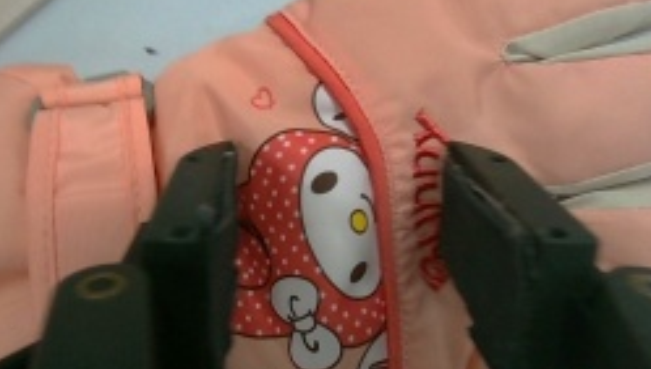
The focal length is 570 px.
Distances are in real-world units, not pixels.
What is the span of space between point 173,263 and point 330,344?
0.105ft

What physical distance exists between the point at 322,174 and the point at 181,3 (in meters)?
0.092

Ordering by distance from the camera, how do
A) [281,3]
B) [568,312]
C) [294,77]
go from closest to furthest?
1. [568,312]
2. [294,77]
3. [281,3]

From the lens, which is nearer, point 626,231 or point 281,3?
point 626,231

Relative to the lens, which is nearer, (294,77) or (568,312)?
(568,312)

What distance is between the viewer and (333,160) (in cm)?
9.2

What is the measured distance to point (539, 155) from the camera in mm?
106

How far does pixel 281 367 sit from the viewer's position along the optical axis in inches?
3.55

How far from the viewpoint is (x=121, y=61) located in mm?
152

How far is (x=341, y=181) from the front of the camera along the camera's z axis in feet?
0.301

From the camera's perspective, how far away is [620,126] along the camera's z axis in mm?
108

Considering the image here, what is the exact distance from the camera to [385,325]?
0.092m

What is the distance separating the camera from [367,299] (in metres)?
0.092

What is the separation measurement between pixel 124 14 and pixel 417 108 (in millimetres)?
100

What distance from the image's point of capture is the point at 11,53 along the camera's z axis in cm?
15.3

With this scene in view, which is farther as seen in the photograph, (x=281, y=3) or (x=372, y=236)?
(x=281, y=3)

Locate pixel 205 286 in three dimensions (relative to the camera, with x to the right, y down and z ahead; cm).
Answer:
(-1.5, 1.3, 7.2)

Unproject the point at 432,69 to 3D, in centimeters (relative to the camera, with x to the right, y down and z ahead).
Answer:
(1.9, -2.0, 10.0)

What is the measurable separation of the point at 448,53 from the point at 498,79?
11 mm

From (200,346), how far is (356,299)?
28mm

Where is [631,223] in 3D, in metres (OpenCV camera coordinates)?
(0.055, 0.007, 0.106)

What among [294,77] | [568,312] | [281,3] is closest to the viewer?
[568,312]
